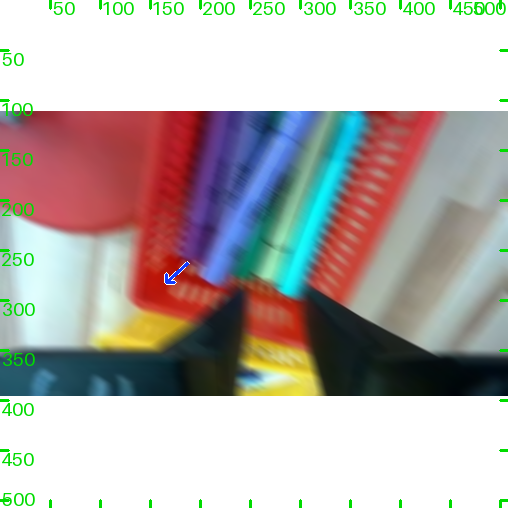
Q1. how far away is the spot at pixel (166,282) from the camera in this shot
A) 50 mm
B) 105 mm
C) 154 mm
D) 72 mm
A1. C)

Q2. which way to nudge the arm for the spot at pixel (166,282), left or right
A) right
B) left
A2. B)

